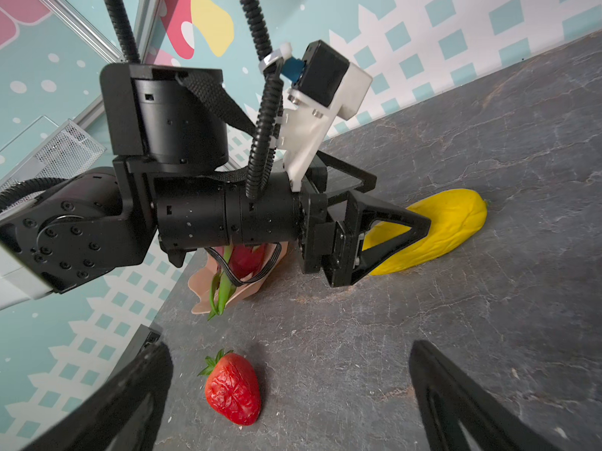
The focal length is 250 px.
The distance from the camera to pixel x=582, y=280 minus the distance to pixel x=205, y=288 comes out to -27.0 cm.
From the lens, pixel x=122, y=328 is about 69.4 cm away.
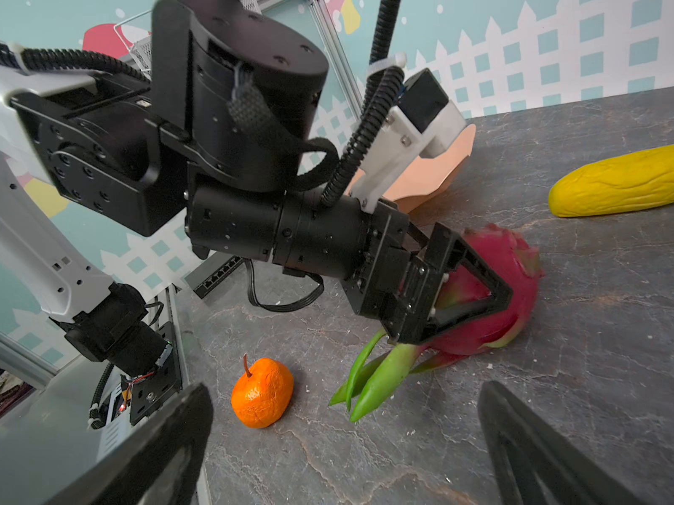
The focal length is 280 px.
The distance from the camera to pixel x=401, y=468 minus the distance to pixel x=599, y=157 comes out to -12.6 cm.
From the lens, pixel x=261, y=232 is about 16.3 cm away.
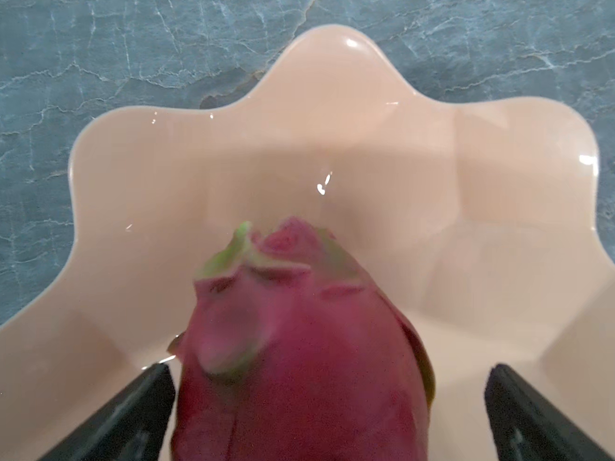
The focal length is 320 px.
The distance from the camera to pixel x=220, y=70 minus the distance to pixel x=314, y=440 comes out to 11.8 cm.
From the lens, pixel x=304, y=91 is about 13.1 cm away.
